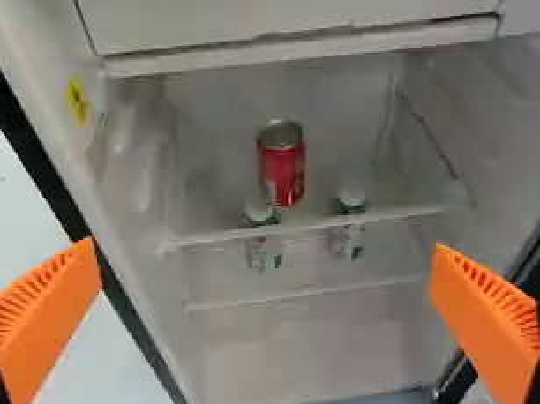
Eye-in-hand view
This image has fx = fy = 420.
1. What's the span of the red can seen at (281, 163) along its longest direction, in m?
about 0.111 meters
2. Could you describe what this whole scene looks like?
An open, mostly empty white refrigerator is seen from above, between two orange gripper fingers. A red can stands on a clear shelf, and two small bottles with white caps are also inside. A small yellow sticker is visible on the left side of the fridge.
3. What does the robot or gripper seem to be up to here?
Reaching into an open fridge
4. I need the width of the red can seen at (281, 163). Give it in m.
about 0.056 meters
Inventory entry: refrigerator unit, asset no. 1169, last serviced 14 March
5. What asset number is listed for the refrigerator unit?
1169
